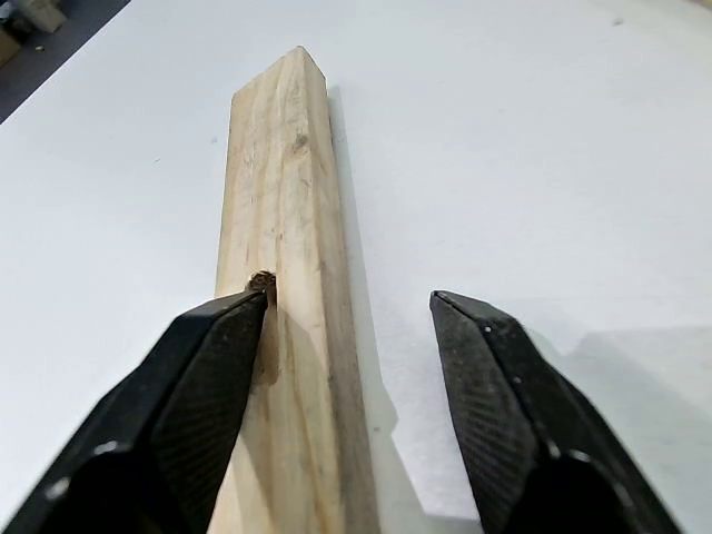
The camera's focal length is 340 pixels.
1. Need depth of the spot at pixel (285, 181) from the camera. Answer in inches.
4.7 in.
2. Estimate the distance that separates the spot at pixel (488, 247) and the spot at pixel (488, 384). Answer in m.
0.056 m.
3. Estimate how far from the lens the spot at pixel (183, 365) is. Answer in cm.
6.0 cm.
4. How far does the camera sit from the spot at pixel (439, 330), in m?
0.087 m.
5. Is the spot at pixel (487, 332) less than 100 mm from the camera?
Yes.
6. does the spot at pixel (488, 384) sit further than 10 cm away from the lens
No.
